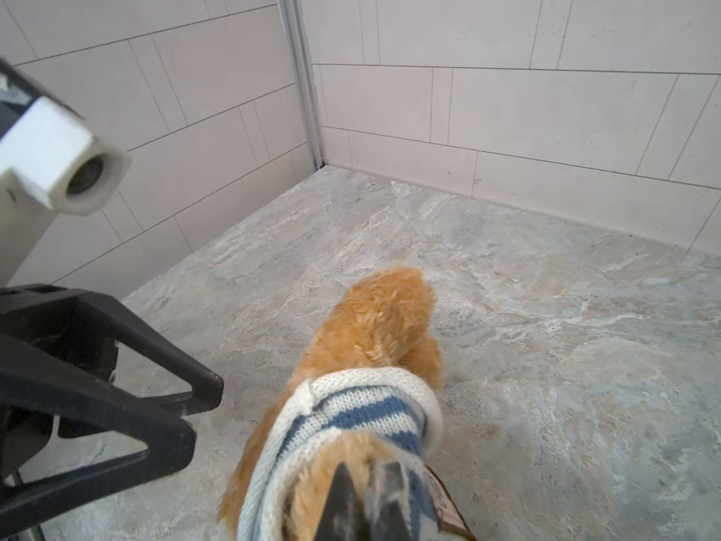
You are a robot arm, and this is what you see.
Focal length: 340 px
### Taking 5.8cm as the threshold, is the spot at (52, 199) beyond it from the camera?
Yes.

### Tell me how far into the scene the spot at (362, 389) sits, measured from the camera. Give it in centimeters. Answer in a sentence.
In camera coordinates, the spot at (362, 389) has a depth of 15.0cm.

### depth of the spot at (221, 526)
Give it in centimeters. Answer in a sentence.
Seen from the camera, the spot at (221, 526) lies at a depth of 28.9cm.

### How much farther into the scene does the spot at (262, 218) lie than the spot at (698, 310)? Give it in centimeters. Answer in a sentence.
The spot at (262, 218) is farther from the camera than the spot at (698, 310) by 27.7cm.

